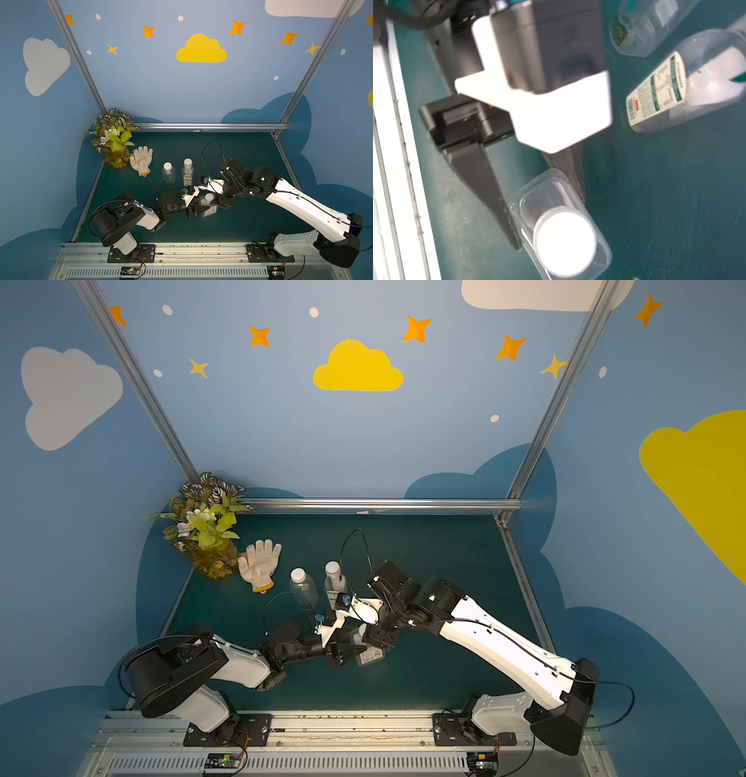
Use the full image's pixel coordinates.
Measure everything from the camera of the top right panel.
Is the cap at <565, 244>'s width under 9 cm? yes
